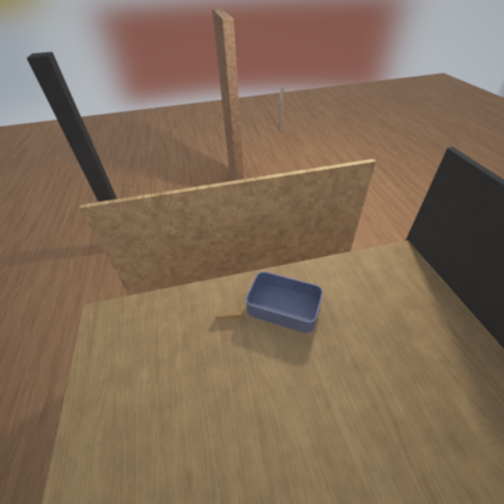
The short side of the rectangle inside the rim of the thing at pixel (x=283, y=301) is 12.9cm.
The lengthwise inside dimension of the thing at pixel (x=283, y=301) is 20.5cm.
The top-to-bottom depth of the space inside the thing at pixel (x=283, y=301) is 5.6cm.
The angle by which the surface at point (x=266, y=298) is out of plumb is 90 deg.
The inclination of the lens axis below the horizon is 46 deg.
